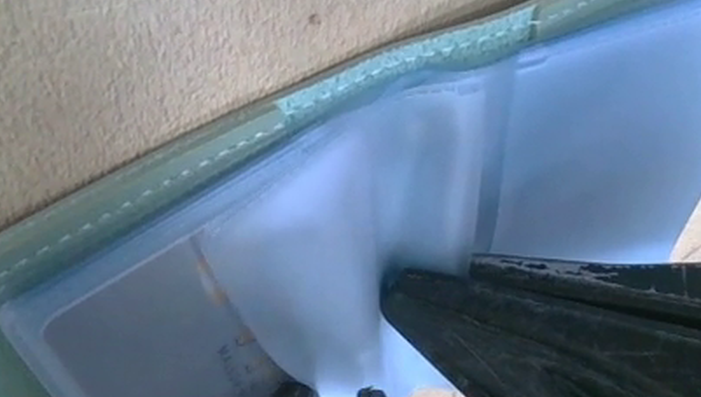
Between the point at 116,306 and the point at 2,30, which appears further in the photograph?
the point at 116,306

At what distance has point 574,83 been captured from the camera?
13.6 cm

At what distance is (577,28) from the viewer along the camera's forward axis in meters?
0.134

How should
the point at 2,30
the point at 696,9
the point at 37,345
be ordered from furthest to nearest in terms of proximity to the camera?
the point at 696,9, the point at 37,345, the point at 2,30

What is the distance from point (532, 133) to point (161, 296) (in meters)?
0.072

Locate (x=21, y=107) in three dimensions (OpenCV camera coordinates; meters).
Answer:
(-0.038, -0.010, 0.090)

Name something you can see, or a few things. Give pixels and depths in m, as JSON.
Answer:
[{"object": "whitish-grey credit card", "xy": [145, 348], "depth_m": 0.118}]

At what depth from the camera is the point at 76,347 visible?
0.110m

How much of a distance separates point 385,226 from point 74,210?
2.18 inches

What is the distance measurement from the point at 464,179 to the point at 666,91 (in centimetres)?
4.6

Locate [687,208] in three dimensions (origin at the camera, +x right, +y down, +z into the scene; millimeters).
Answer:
(81, 3, 178)

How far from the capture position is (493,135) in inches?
5.31

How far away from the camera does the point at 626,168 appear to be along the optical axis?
158 mm

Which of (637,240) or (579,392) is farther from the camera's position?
(637,240)

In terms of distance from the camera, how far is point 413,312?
0.141 meters

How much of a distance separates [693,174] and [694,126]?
0.016 m

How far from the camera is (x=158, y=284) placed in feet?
0.366

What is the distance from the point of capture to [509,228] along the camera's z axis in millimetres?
154
